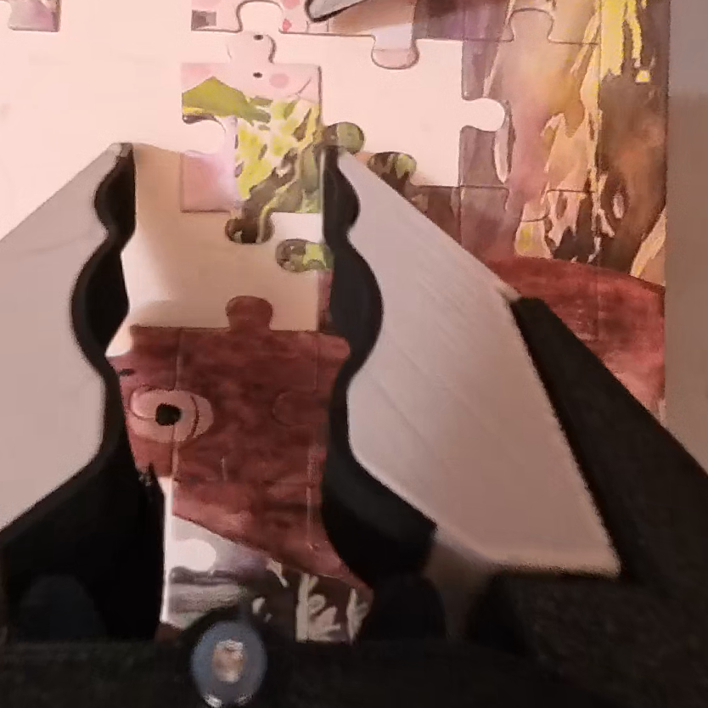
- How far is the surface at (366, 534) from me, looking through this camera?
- around 0.080 m
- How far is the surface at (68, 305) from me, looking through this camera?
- around 0.086 m
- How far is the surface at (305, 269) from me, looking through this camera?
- around 0.155 m
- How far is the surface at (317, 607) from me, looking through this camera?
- around 0.168 m
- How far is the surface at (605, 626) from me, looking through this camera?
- around 0.068 m
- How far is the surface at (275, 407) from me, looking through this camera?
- around 0.159 m
